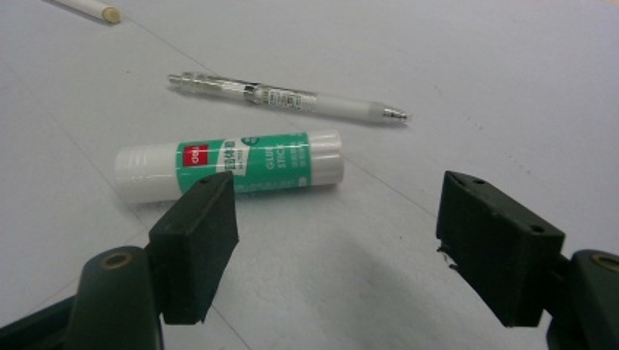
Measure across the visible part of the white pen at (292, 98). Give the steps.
Actual size ≈ 14.8 cm
Edges: (168, 78), (407, 118)
Size in the image = √((407 − 168)² + (118 − 78)²) = 242 px
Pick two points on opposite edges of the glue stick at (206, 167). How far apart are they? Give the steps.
Actual size ≈ 9.6 cm
Edges: (115, 176), (340, 155)
Size in the image = √((340 − 115)² + (176 − 155)²) = 226 px
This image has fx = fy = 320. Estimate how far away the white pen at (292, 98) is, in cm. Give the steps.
Depth = focal length × actual size / size in the image = 320 × 14.8 / 242 = 19.6 cm
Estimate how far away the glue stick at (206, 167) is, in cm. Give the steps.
Depth = focal length × actual size / size in the image = 320 × 9.6 / 226 = 13.6 cm
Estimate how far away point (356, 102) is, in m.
0.182
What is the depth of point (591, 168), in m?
0.164
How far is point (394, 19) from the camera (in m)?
0.261
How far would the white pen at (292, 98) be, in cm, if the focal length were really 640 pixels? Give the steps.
Depth = focal length × actual size / size in the image = 640 × 14.8 / 242 = 39.1 cm
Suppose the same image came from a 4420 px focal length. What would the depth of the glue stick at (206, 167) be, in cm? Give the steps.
Depth = focal length × actual size / size in the image = 4420 × 9.6 / 226 = 187.8 cm
